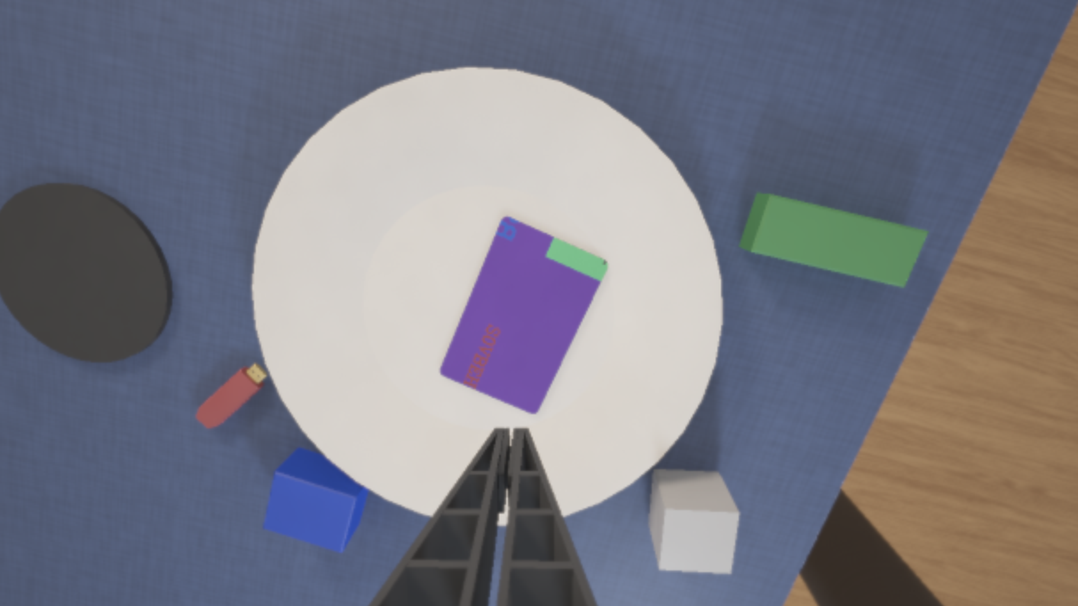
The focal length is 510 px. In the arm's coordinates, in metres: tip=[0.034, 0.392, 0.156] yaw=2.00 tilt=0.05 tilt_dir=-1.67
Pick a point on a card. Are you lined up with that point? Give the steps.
Card: at (523, 315)
Where the gripper would land: (534, 337)
Gap right in the picture ≈ -0.005 m
Gap up in the picture ≈ 0.011 m
Picture right, in the arm's axes = (cos(yaw), sin(yaw)) = (cos(2.00), sin(2.00)) = (-0.416, 0.909)
Picture up, in the arm's axes = (-sin(yaw), cos(yaw)) = (-0.909, -0.416)
Move = gap right × picture right + gap up × picture up = -0.005 × (-0.416, 0.909) + 0.011 × (-0.909, -0.416) = (-0.008, -0.009) m
New position = tip + move = (0.034, 0.392) + (-0.008, -0.009) = (0.026, 0.383) m
Distance to move = √((-0.008)² + (-0.009)²) = 0.012 m
Lined up (within 0.02 m)? 0.012 < 0.02, so yes
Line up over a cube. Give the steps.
Cube: at (693, 521)
Where the gripper would land: (534, 337)
Gap right in the picture ≈ 0.076 m
Gap up in the picture ≈ -0.080 m
Picture right, in the arm's axes = (cos(yaw), sin(yaw)) = (cos(2.00), sin(2.00)) = (-0.416, 0.909)
Picture up, in the arm's axes = (-sin(yaw), cos(yaw)) = (-0.909, -0.416)
Move = gap right × picture right + gap up × picture up = 0.076 × (-0.416, 0.909) + (-0.080) × (-0.909, -0.416) = (0.041, 0.102) m
New position = tip + move = (0.034, 0.392) + (0.041, 0.102) = (0.075, 0.494) m
Distance to move = √(0.041² + 0.102²) = 0.110 m
Lined up to begin with (within 0.02 m)? 0.110 ≥ 0.02, so no
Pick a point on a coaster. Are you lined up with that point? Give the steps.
Coaster: at (80, 272)
Where the gripper would land: (534, 337)
Gap right in the picture ≈ -0.225 m
Gap up in the picture ≈ 0.029 m
Picture right, in the arm's axes = (cos(yaw), sin(yaw)) = (cos(2.00), sin(2.00)) = (-0.416, 0.909)
Picture up, in the arm's axes = (-sin(yaw), cos(yaw)) = (-0.909, -0.416)
Move = gap right × picture right + gap up × picture up = -0.225 × (-0.416, 0.909) + 0.029 × (-0.909, -0.416) = (0.067, -0.217) m
New position = tip + move = (0.034, 0.392) + (0.067, -0.217) = (0.101, 0.175) m
Distance to move = √(0.067² + (-0.217)²) = 0.227 m
Lined up (within 0.02 m)? 0.227 ≥ 0.02, so no
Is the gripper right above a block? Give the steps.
Block: at (832, 239)
Where the gripper would land: (534, 337)
Gap right in the picture ≈ 0.126 m
Gap up in the picture ≈ 0.050 m
Picture right, in the arm's axes = (cos(yaw), sin(yaw)) = (cos(2.00), sin(2.00)) = (-0.416, 0.909)
Picture up, in the arm's axes = (-sin(yaw), cos(yaw)) = (-0.909, -0.416)
Move = gap right × picture right + gap up × picture up = 0.126 × (-0.416, 0.909) + 0.050 × (-0.909, -0.416) = (-0.098, 0.094) m
New position = tip + move = (0.034, 0.392) + (-0.098, 0.094) = (-0.064, 0.486) m
Distance to move = √((-0.098)² + 0.094²) = 0.136 m
Lined up (within 0.02 m)? 0.136 ≥ 0.02, so no
